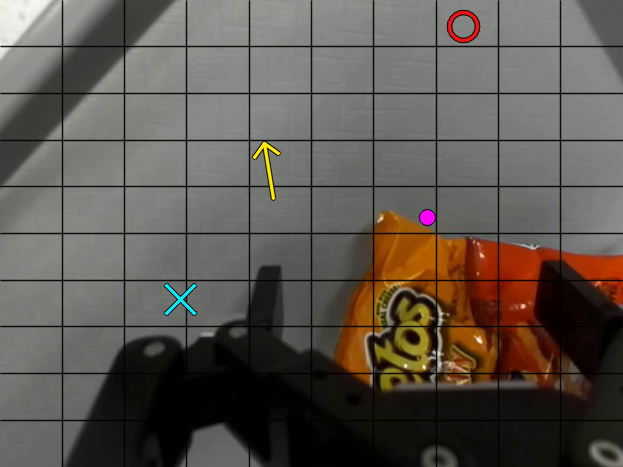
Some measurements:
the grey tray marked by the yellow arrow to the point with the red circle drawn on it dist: 7.9cm.
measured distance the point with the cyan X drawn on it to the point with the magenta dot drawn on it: 10.3cm.
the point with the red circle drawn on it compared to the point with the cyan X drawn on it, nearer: The point with the red circle drawn on it.
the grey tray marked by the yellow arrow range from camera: 16.9cm.
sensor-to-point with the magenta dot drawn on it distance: 18.5cm.
